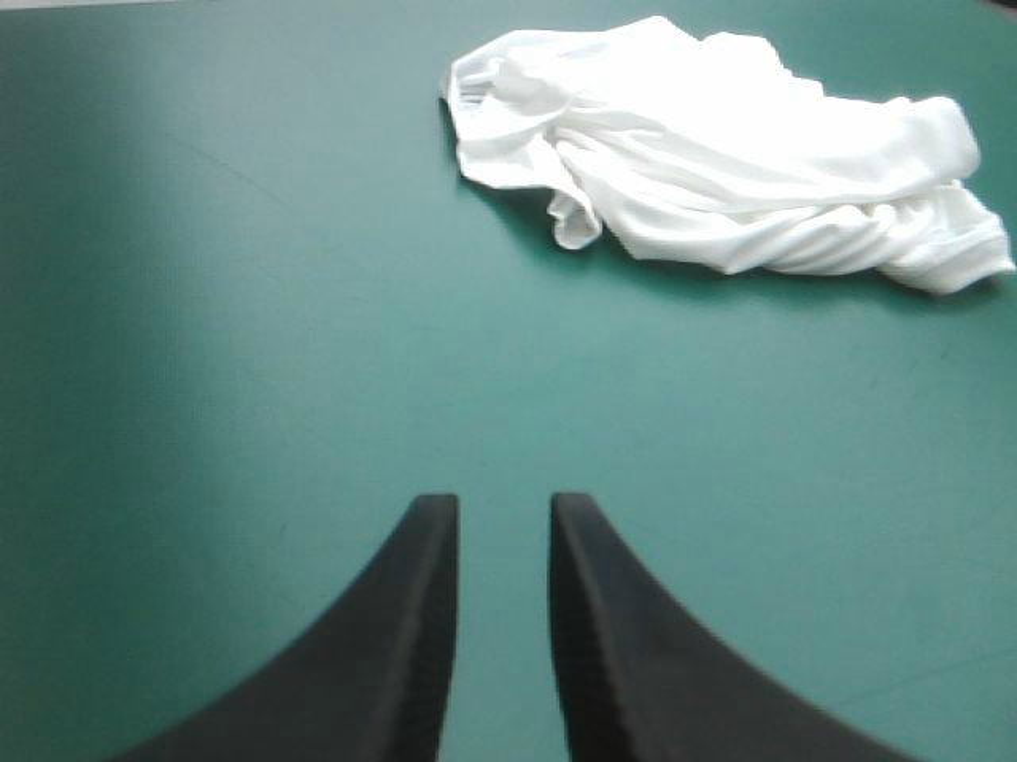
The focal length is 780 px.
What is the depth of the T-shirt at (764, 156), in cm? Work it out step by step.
Physical size ~ 32.8 cm
Opposite edges: (451, 108), (964, 187)
Size in pixels = sqrt((964 - 451)**2 + (187 - 108)**2) = 519 px
Distance = focal length * physical size / size in pixels = 780 * 32.8 / 519 = 49.3 cm
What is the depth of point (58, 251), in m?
0.397
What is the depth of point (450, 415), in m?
0.349
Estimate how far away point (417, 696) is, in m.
0.076
